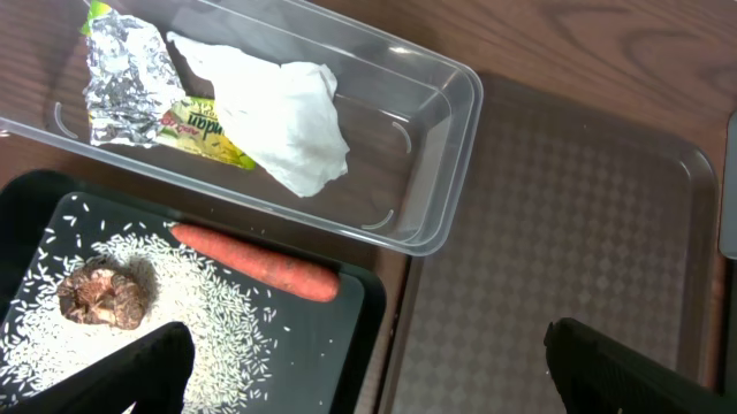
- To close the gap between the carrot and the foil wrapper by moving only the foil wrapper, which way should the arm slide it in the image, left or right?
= right
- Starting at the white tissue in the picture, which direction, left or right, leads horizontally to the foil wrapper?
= left
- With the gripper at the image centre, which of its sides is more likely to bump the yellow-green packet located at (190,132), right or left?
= left
